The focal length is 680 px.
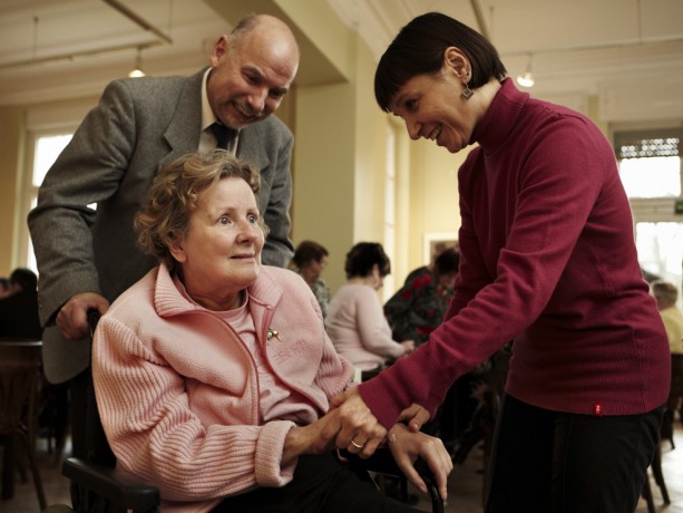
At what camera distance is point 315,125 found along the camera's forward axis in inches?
248

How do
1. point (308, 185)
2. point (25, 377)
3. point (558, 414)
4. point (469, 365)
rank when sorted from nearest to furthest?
point (469, 365), point (558, 414), point (25, 377), point (308, 185)

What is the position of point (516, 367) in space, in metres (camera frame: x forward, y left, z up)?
(1.50, -0.38, -0.24)

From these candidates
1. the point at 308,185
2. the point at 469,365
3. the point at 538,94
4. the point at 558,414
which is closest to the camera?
the point at 469,365

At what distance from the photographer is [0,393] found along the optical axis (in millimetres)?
3224

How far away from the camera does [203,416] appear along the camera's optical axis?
130cm

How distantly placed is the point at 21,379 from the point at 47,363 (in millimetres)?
1864

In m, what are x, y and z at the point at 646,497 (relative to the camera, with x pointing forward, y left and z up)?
(3.57, -1.59, -1.26)

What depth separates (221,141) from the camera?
1.82 m

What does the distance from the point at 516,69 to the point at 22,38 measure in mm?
5661

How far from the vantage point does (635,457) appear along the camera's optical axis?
1293 mm

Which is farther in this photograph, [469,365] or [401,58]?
[401,58]

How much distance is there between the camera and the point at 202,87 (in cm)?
178

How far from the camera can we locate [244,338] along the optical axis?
1414 millimetres

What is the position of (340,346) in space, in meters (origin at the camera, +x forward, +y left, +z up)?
(4.08, 0.01, -0.54)

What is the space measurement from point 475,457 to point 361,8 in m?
4.05

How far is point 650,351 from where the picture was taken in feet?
4.25

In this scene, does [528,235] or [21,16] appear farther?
[21,16]

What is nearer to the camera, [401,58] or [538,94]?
[401,58]

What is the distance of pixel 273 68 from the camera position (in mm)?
1745

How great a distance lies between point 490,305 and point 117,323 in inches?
26.6

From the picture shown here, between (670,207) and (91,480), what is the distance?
8163 mm

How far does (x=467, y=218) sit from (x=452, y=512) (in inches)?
93.6
